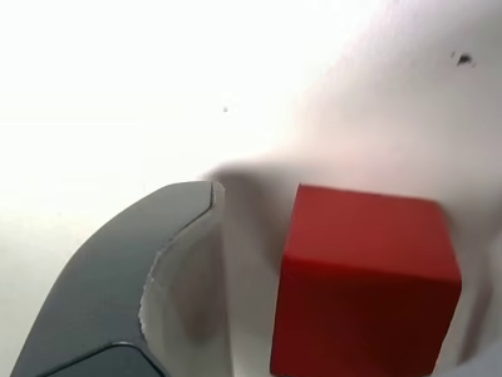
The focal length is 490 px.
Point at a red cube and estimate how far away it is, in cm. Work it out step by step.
Position in the image: (365, 283)
Edges: (280, 279), (457, 300)
Size in the image = √((457 − 280)² + (300 − 279)²) = 178 px
Physical size ≈ 4.0 cm
Distance = focal length × physical size ÷ size in the image = 490 × 4.0 ÷ 178 = 11.0 cm
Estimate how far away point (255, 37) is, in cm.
12.8
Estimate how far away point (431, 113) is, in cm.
12.8
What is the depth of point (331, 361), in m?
0.123
